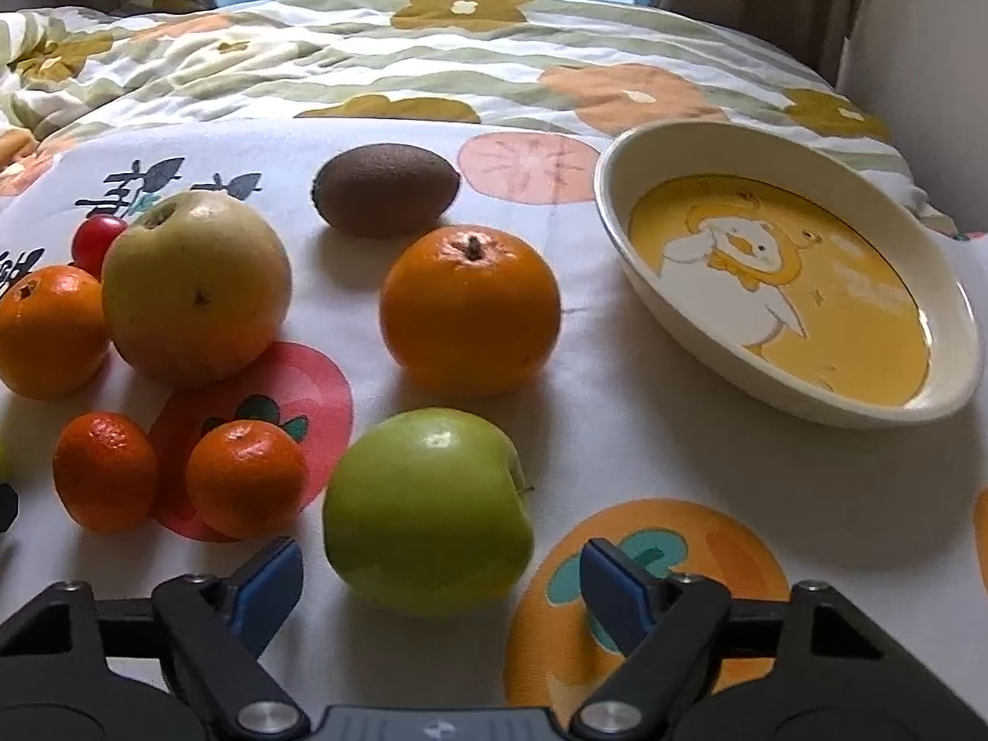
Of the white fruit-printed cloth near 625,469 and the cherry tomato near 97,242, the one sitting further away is the cherry tomato.
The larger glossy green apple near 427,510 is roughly 5 cm across.
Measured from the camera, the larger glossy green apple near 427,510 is 12 cm away.
